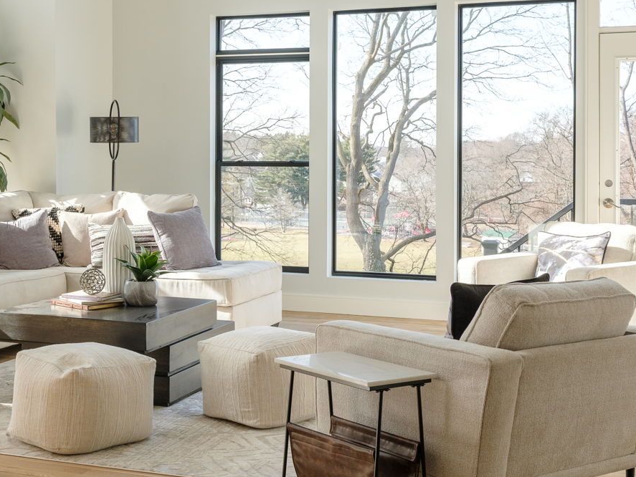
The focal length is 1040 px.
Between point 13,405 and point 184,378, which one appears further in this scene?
point 184,378

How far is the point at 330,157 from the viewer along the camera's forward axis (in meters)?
7.95

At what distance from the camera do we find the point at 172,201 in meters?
7.23

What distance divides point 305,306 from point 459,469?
4909 mm

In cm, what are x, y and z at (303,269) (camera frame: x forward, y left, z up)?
(809, 12, -24)

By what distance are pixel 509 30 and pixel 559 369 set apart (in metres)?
4.81

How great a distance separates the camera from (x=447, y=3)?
754 cm

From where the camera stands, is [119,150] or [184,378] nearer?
[184,378]

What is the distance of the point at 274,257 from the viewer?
8199 millimetres

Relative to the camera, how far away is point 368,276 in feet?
26.0

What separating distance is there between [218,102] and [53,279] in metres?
2.44

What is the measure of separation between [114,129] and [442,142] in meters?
2.40

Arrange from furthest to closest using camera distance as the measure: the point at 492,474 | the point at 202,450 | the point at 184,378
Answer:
the point at 184,378, the point at 202,450, the point at 492,474

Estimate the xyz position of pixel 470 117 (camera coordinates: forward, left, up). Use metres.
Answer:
(7.70, -1.10, 0.89)

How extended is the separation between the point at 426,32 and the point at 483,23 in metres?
0.41

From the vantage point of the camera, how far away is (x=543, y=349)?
10.3ft

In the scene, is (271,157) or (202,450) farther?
(271,157)

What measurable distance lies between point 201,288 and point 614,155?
300cm

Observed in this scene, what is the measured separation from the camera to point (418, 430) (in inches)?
127

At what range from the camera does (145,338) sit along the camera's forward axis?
4.72 m

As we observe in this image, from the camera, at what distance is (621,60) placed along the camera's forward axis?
727 centimetres

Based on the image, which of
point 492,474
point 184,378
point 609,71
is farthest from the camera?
point 609,71

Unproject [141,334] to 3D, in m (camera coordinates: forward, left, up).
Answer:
(4.72, 0.80, -0.43)
